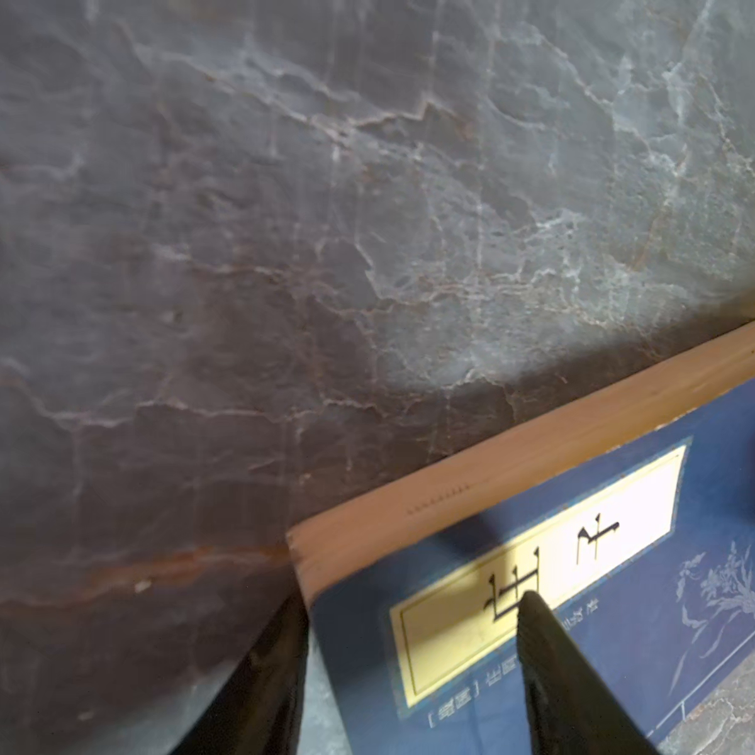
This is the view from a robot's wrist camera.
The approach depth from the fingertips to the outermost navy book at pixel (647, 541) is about 2.7 centimetres.
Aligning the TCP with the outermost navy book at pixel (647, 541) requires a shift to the right.
